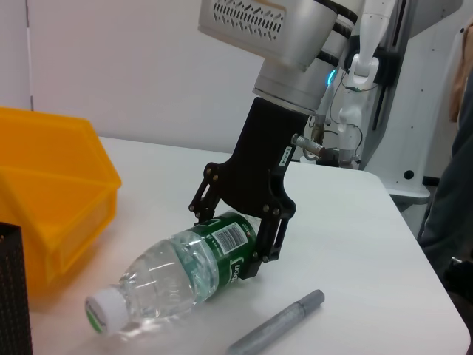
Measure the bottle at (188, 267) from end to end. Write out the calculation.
Real size ≈ 15.3 cm
Edge pixels: (88, 318), (256, 234)
Size in pixels = √((256 − 88)² + (318 − 234)²) = 188 px
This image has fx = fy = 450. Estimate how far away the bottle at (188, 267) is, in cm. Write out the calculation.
Depth = focal length × real size / size in pixels = 450 × 15.3 / 188 = 36.6 cm
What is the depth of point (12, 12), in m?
0.681
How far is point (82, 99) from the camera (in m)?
0.766
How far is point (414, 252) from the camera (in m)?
0.514
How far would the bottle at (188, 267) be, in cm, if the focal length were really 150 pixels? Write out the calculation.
Depth = focal length × real size / size in pixels = 150 × 15.3 / 188 = 12.2 cm
